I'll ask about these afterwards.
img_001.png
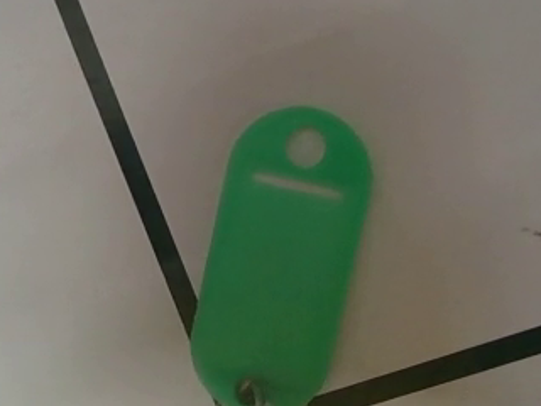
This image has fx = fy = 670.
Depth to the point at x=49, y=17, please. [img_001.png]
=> 10.8 centimeters
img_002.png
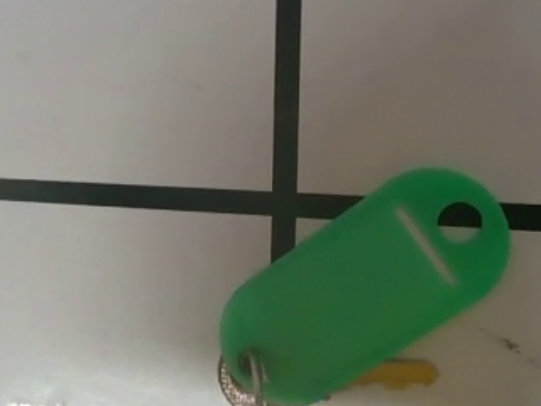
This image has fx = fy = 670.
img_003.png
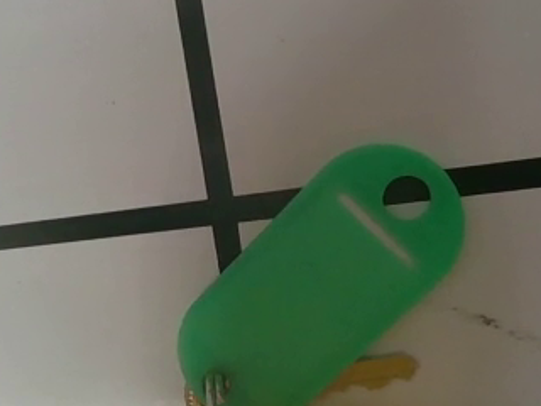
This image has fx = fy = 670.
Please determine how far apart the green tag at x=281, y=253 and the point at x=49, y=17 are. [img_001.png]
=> 5.4 centimeters
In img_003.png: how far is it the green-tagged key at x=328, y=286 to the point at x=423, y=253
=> 1.4 centimeters
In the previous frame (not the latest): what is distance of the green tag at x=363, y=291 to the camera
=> 10.4 centimeters
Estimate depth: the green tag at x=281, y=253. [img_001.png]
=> 10.4 centimeters
